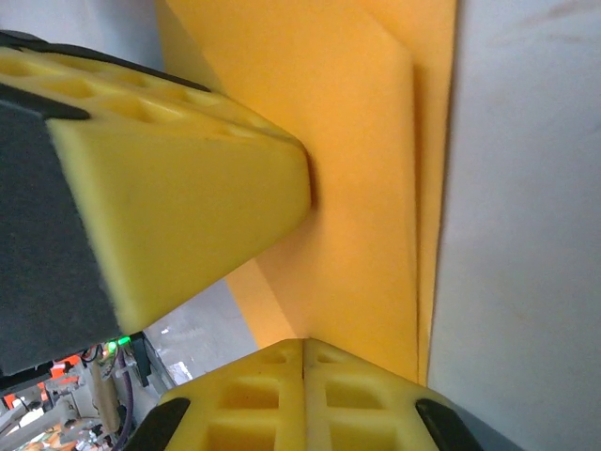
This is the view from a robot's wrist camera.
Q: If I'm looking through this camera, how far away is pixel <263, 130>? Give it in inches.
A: 2.8
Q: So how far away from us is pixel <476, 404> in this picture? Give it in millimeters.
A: 60
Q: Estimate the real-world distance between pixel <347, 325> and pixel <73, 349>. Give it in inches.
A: 2.1
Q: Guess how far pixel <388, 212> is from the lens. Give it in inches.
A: 2.4
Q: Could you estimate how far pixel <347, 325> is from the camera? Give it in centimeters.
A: 8.0
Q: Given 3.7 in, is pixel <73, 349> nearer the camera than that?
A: Yep.
